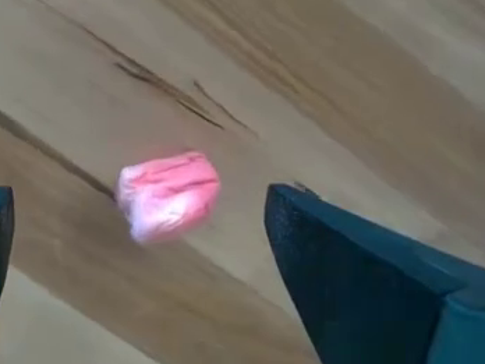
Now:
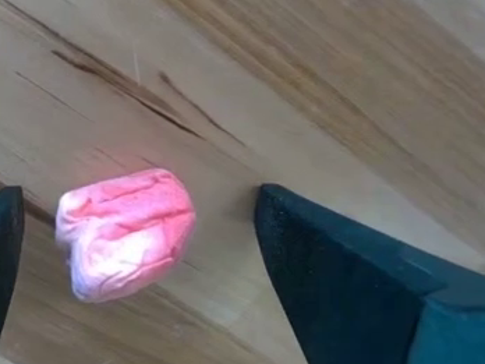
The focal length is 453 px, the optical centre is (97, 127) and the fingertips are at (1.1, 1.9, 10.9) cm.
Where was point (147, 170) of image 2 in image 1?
[185, 152]
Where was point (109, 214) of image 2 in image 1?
[160, 181]
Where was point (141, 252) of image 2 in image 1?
[184, 206]
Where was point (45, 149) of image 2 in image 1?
[109, 137]
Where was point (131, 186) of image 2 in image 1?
[174, 163]
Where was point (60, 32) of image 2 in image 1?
[121, 50]
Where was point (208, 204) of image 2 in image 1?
[230, 180]
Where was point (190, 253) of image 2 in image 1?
[217, 210]
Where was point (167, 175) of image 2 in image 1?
[200, 155]
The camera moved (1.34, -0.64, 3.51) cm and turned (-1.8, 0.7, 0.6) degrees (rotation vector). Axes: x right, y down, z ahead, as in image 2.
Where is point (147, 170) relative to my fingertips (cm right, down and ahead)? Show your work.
Match in image 1: (185, 152)
Lens distortion: small
Corrected for the turn = (185, 152) rotated by (1.8, -0.7, -0.6) degrees = (179, 137)
Shift in y = 137 - 170 = -33 px
Pixels from centre = 137 - 127 = 10 px
Depth = (focal length * move down - pixels from centre * move ahead) / shift = (453 * (-0.64) - 10 * 3.51) / (-33) = (-289.92 - 35.1) / (-33) = -325.02 / (-33) = 9.8 cm
Right of the camera = (x - centre x) * depth / focal length = (147 - 97) * 9.8 / 453 = 1.1 cm
Down from the camera = (y - centre y) * depth / focal length = (170 - 127) * 9.8 / 453 = 0.9 cm
Offset = (right, down, depth) - fingertips = (1.1, 0.9, 9.8) - (1.1, 1.9, 10.9) = (0.0, -1.0, -1.1) cm
Between the fingers? maybe
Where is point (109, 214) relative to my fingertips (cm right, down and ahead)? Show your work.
Match in image 1: (160, 181)
Lens distortion: small
Corrected for the turn = (160, 181) rotated by (1.8, -0.7, -0.6) degrees = (155, 166)
Shift in y = 166 - 214 = -48 px
Pixels from centre = 166 - 127 = 39 px
Depth = (focal length * move down - pixels from centre * move ahead) / shift = (453 * (-0.64) - 39 * 3.51) / (-48) = (-289.92 - 136.89) / (-48) = -426.81 / (-48) = 8.9 cm
Right of the camera = (x - centre x) * depth / focal length = (109 - 97) * 8.9 / 453 = 0.2 cm
Down from the camera = (y - centre y) * depth / focal length = (214 - 127) * 8.9 / 453 = 1.7 cm
Offset = (right, down, depth) - fingertips = (0.2, 1.7, 8.9) - (1.1, 1.9, 10.9) = (-0.9, -0.2, -2.0) cm
Between the fingers? yes
